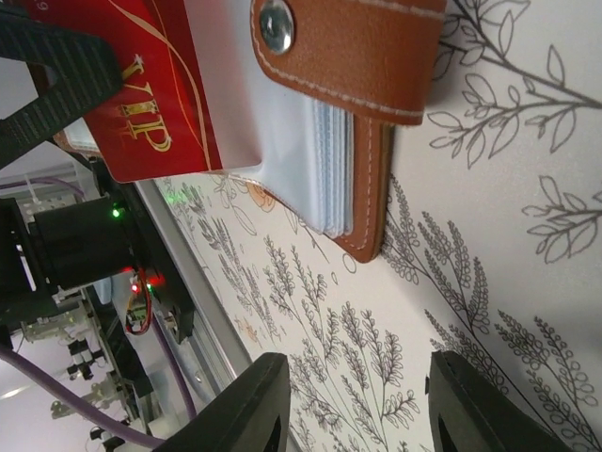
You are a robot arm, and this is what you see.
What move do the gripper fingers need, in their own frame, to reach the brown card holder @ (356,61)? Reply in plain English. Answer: The gripper-frame move from the fingertips to the brown card holder @ (356,61) is 0.002 metres to the left, 0.068 metres up and 0.004 metres forward.
